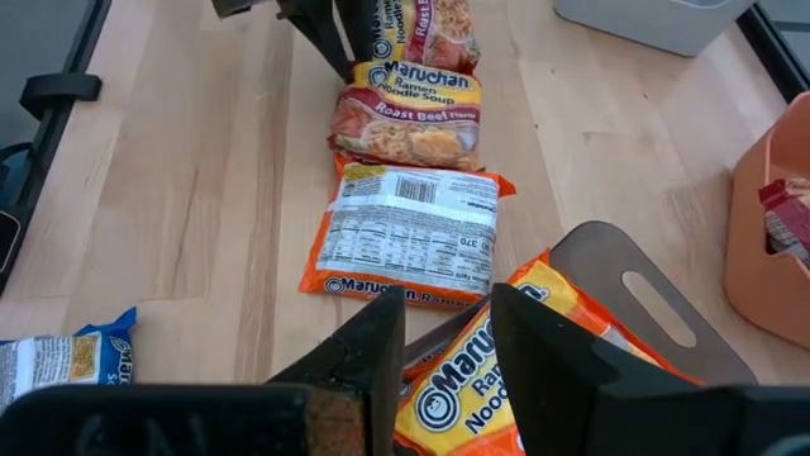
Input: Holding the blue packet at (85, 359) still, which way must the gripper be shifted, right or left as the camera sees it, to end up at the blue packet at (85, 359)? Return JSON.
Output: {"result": "left"}
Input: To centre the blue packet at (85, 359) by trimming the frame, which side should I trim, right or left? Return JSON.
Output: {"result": "right"}
